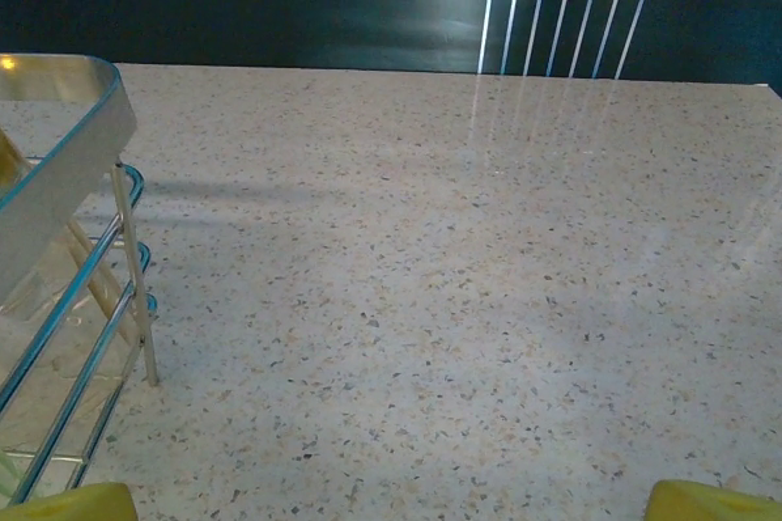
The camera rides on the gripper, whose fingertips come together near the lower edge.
Estimate the sideways and vertical offset of the rack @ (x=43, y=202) from the gripper's line of sight.
Answer:
left: 0.075 metres, up: 0.046 metres
